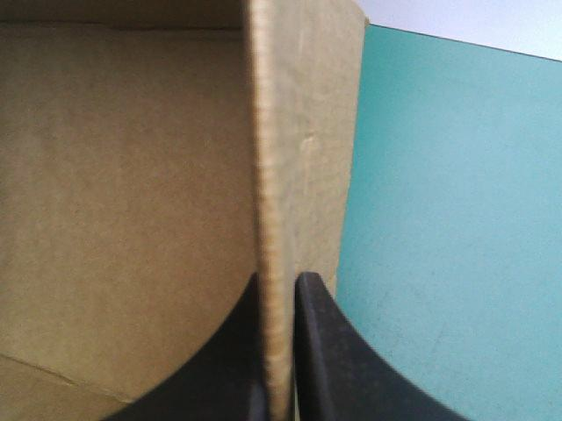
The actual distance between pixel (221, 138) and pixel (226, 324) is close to 4 inches.
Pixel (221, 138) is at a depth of 7 inches.
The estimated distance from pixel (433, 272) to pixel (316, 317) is 12 inches.
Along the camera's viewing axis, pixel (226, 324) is 4 inches out.
